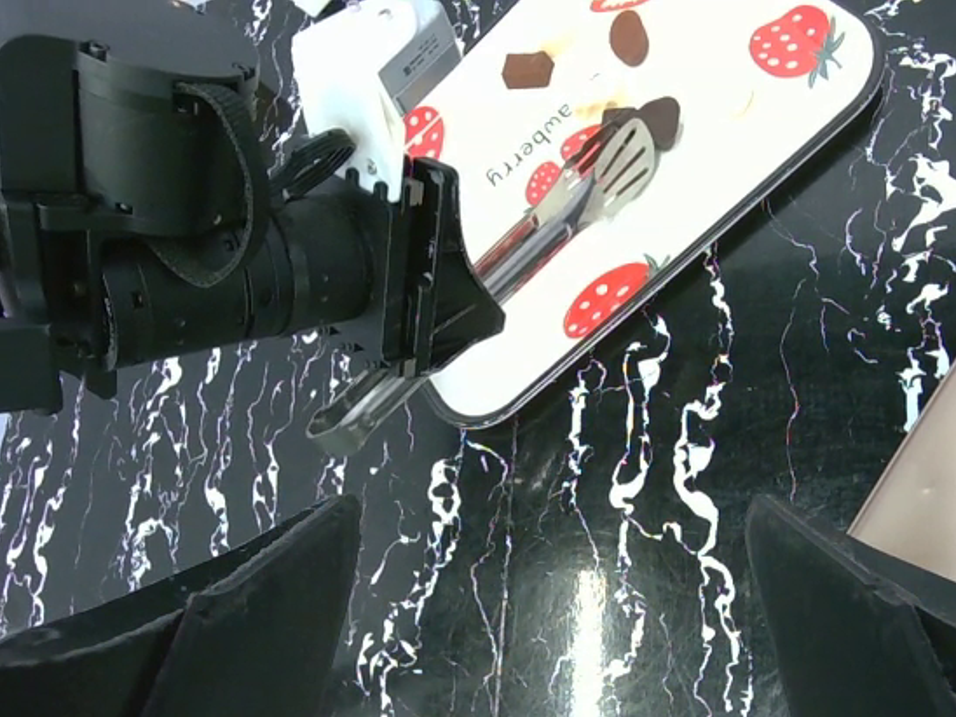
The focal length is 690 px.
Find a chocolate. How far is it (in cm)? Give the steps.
Position in the image: (525, 68)
Endpoints: (503, 69), (553, 69)
Span in the image = 553 - 503 = 50 px
True span ≈ 3.8 cm
Depth = focal length * true span / span in the image = 690 * 3.8 / 50 = 52.4 cm
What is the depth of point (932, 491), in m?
0.341
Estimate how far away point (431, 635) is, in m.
0.442
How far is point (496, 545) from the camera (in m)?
0.436
